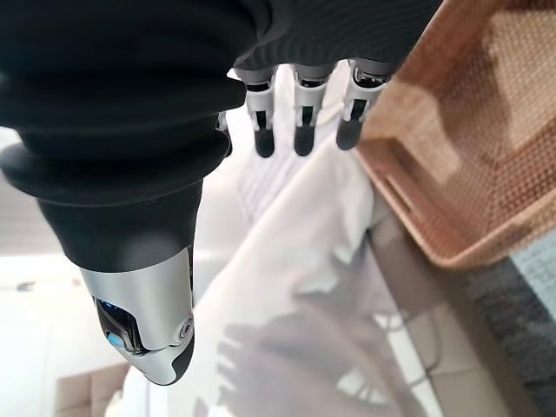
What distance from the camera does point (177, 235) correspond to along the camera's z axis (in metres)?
0.066

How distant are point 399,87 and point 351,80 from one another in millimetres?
381

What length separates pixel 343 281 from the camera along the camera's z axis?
42.9cm

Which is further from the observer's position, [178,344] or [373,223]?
[373,223]

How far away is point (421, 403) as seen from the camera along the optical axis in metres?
0.355

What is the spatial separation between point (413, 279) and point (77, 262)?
434mm

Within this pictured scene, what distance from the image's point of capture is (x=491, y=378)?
12.92 inches

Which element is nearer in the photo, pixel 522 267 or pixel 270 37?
pixel 270 37

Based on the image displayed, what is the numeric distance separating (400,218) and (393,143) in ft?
0.539

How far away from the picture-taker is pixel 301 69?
12.3 centimetres

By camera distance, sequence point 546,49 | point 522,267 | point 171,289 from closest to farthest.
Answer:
1. point 171,289
2. point 546,49
3. point 522,267

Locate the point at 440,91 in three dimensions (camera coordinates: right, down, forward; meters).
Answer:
(0.285, -0.210, 0.451)

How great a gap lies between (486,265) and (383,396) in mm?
324

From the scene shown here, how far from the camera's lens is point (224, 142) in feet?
0.230

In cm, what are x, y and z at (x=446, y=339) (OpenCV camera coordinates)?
(23.5, 15.8, 36.0)

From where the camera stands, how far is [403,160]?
50.4 centimetres

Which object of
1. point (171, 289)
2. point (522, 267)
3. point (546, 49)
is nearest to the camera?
point (171, 289)

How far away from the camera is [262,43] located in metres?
0.080

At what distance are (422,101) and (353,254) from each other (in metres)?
0.287

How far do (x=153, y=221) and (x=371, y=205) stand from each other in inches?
17.81

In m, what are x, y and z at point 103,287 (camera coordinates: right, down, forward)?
(-0.039, 0.016, 0.065)

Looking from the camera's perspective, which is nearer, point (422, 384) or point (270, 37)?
point (270, 37)

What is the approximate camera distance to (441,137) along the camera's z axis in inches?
18.04
